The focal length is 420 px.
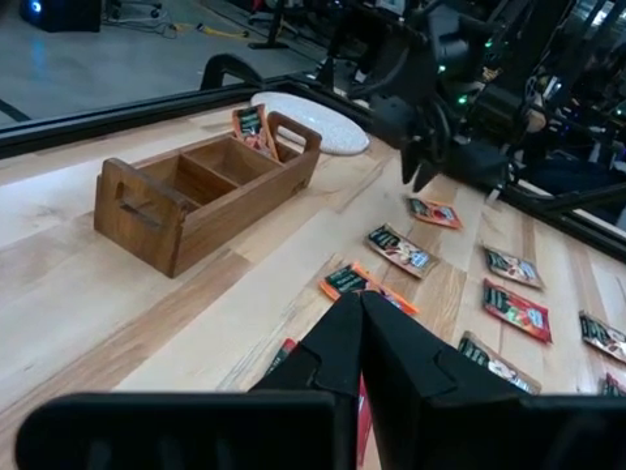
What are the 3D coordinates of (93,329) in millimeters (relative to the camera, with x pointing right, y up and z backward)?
(-135, -58, -261)

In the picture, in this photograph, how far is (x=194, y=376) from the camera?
25.8 cm

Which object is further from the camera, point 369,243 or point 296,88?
point 296,88

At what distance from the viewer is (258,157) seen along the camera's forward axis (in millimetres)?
428

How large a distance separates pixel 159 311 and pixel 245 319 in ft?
0.195

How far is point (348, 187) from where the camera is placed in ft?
1.800

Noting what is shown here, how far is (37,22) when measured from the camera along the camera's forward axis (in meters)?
2.939

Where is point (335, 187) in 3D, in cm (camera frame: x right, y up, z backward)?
(2.9, 6.0, -53.6)

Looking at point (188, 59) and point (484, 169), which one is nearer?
point (484, 169)

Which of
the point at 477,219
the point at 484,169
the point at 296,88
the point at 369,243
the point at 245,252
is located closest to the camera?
the point at 245,252

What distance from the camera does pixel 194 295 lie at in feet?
1.017

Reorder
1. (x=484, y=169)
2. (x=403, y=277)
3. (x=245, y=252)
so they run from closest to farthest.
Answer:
(x=245, y=252) → (x=403, y=277) → (x=484, y=169)

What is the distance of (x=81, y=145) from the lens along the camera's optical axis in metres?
0.419

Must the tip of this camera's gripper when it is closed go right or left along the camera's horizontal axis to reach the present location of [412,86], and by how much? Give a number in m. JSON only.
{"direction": "right", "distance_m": 0.080}

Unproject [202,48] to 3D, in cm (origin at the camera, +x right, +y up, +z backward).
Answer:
(-96.7, 163.2, -373.8)

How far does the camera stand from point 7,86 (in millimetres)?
2144

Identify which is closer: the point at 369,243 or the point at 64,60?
the point at 369,243

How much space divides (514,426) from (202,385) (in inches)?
9.66

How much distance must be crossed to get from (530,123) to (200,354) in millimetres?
601

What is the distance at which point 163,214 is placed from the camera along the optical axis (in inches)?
11.54

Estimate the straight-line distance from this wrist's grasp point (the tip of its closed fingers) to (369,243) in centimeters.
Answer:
34.2

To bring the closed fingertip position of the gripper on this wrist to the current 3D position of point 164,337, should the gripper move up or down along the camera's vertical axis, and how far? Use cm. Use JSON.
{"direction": "down", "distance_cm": 4.6}

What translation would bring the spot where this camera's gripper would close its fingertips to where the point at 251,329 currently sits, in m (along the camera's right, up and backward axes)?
(-0.057, -0.047, -0.193)

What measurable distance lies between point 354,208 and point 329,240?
93 millimetres

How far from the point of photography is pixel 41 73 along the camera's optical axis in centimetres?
238.9

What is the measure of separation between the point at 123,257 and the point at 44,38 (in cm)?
323.4

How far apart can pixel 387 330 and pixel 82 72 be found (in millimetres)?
3024
